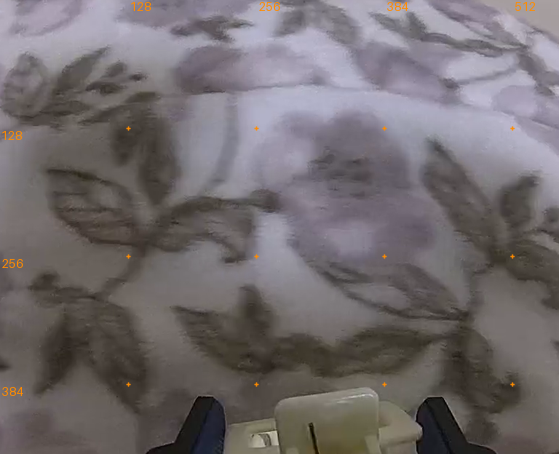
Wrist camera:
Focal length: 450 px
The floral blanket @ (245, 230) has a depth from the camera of 16 centimeters.
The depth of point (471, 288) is 15 centimeters.
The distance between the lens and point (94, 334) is 14 centimeters.
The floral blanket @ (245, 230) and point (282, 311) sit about 3 centimeters from each other.
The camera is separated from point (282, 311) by 14 centimeters.
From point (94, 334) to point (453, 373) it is 12 centimeters.
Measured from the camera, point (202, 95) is 18 centimeters away.
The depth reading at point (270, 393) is 13 centimeters.
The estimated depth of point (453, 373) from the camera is 14 centimeters.
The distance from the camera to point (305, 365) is 14 centimeters.
